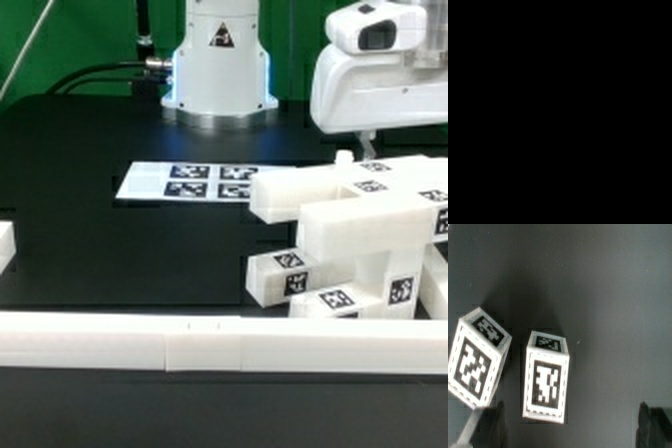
(1) What depth would a depth sensor at the camera report for pixel (515, 295), in cm? Leave out the unit.
Solution: 13.7
(2) Please estimate how far the tilted cube at pixel (478, 359) lies from pixel (518, 409). (in cm) Leave out the unit.
Solution: 5.2
(3) Depth reading at the tilted cube at pixel (478, 359), in cm? Leave out the unit.
Solution: 11.2
(4) Please identify which of pixel (589, 344) and pixel (471, 381) is nearest the camera.
Solution: pixel (471, 381)
(5) Checking: how far is pixel (639, 250) from pixel (580, 320), in cm? Leave out the unit.
Solution: 6.2
(6) how far is it pixel (578, 358) to pixel (589, 344)
(in cm) Leave out the unit.
Solution: 1.3
(7) Pixel (578, 358): more than 30 cm from the lens or not?
Solution: Nope
(8) Tell me how far it is between pixel (471, 381) and pixel (515, 295). (in cm) Leave out the unit.
Solution: 5.1
